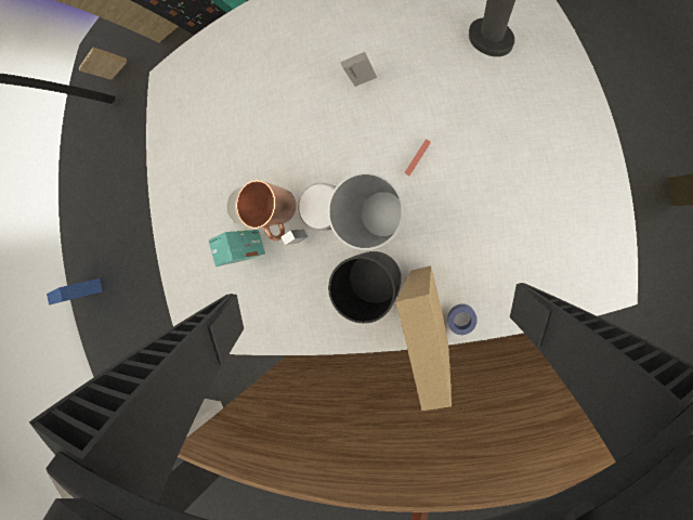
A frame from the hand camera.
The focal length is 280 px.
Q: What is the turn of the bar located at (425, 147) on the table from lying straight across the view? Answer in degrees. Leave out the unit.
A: 57
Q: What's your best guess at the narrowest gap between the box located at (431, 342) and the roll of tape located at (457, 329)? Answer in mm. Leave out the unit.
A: 7
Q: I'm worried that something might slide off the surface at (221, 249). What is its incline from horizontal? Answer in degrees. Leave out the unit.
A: 0
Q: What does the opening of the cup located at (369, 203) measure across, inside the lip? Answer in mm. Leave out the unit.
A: 94
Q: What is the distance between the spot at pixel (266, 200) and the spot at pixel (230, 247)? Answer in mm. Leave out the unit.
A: 129
